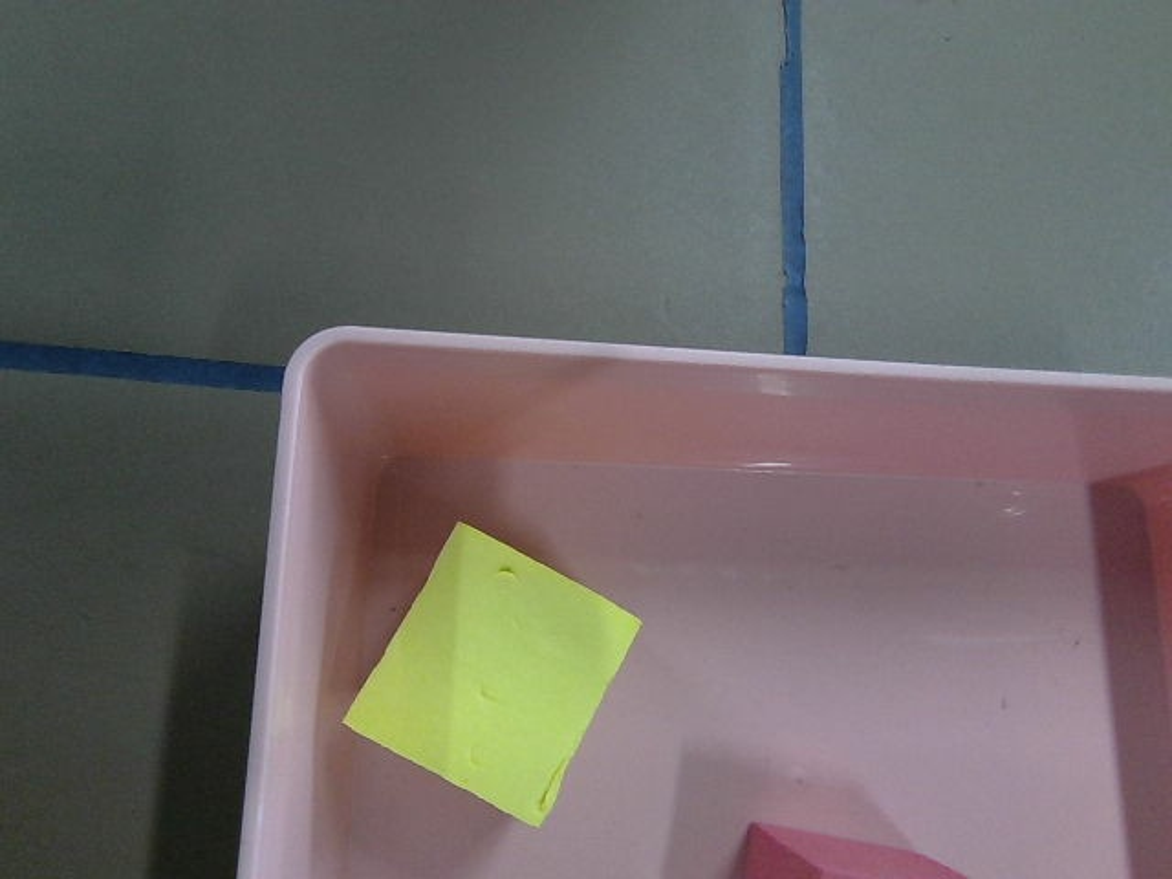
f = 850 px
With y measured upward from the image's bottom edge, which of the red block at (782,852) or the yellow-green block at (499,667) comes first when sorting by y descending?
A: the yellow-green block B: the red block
A
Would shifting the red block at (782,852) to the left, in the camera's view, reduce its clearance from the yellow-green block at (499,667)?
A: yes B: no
A
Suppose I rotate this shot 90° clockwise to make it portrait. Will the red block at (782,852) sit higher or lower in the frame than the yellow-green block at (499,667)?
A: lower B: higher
A
